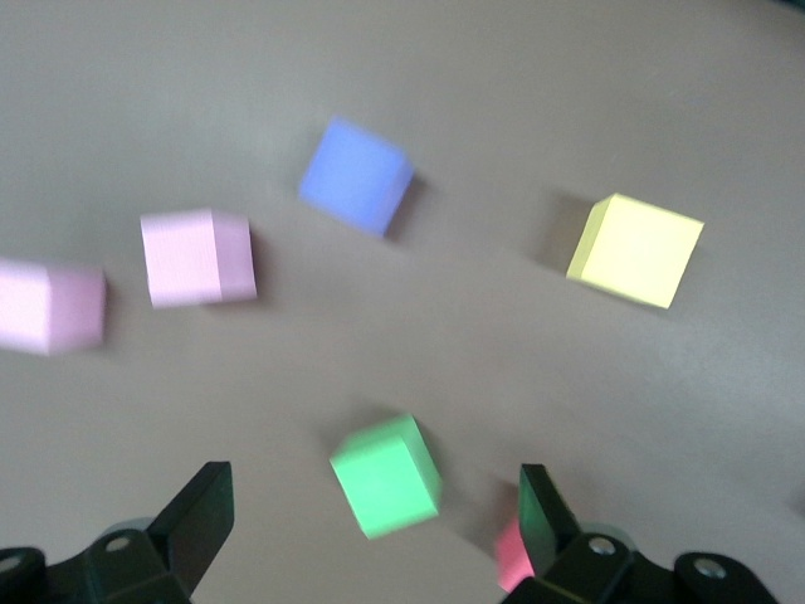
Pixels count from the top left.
If the gripper moved left, as seen from its wrist camera, would that carry it toward the pink block at x=199, y=263?
Yes
If someone at the camera is told to take the leftmost of the two, which do they pick, the reddish-pink block at x=512, y=559 or the light blue block at x=359, y=175?
The light blue block
Suppose a sheet of paper hides the photo's right half. Would most of the pink block at x=199, y=263 be hidden?
No
